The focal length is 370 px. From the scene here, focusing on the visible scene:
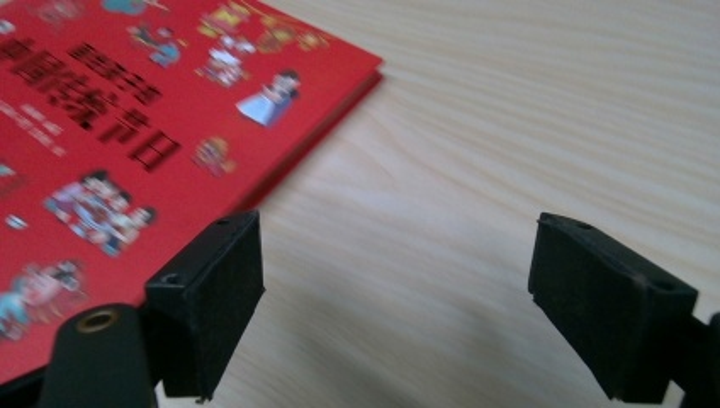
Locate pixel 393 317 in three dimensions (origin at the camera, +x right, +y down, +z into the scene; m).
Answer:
(0.011, 0.036, 0.116)

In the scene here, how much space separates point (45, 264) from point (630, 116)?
22.5 centimetres

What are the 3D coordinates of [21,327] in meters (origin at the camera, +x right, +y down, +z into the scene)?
(-0.095, 0.035, 0.103)

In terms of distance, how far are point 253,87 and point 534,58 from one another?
0.131 metres

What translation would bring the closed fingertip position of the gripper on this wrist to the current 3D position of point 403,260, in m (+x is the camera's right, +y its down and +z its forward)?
(0.006, 0.013, 0.013)

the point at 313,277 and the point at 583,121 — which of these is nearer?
the point at 313,277

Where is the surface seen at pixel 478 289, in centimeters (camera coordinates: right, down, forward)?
(3.9, 2.8, 12.0)

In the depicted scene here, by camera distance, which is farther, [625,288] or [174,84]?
[174,84]

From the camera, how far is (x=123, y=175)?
0.421 feet

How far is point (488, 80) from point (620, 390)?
13.8 centimetres

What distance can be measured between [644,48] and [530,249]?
13.2cm

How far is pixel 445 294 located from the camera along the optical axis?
0.119 m

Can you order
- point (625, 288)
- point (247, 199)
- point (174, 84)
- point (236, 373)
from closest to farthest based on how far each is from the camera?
point (625, 288) < point (236, 373) < point (247, 199) < point (174, 84)

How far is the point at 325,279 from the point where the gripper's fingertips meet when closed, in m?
0.029

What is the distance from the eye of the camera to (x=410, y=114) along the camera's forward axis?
158 mm

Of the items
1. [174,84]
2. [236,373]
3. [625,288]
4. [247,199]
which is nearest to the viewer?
[625,288]

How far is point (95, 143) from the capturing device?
0.444ft

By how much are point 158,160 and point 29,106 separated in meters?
0.064

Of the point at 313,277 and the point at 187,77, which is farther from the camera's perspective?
the point at 187,77

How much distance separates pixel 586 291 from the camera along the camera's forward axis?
71mm

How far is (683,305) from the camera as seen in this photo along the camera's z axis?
0.183ft

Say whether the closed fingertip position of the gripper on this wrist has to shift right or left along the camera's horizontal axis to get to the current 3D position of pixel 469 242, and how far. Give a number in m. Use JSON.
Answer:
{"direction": "right", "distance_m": 0.030}

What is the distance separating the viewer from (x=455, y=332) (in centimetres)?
11.4

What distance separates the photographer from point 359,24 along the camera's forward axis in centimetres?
18.8

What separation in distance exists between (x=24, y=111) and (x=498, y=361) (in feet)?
0.638

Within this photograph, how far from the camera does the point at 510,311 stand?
0.116 metres

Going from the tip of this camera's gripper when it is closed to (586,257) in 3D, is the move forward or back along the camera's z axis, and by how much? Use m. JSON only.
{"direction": "back", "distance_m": 0.042}
